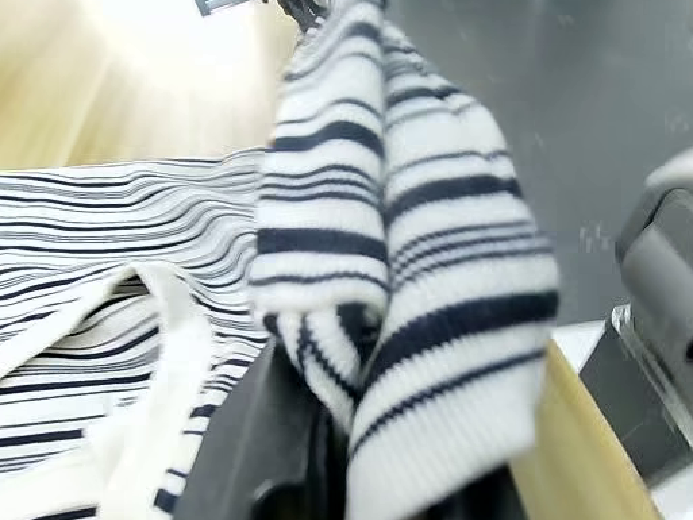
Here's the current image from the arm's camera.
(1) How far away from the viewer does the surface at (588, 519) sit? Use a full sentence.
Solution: Relative to the camera, the surface at (588, 519) sits at a depth of 4.7 in.
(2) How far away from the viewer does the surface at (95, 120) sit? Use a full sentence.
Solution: Relative to the camera, the surface at (95, 120) sits at a depth of 13.2 in.
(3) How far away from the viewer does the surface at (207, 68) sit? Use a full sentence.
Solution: Relative to the camera, the surface at (207, 68) sits at a depth of 15.1 in.
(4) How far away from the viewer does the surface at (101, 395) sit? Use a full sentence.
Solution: Relative to the camera, the surface at (101, 395) sits at a depth of 5.9 in.
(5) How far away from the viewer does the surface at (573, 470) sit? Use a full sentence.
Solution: Relative to the camera, the surface at (573, 470) sits at a depth of 5.0 in.
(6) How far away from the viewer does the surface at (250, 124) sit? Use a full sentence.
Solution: Relative to the camera, the surface at (250, 124) sits at a depth of 12.0 in.
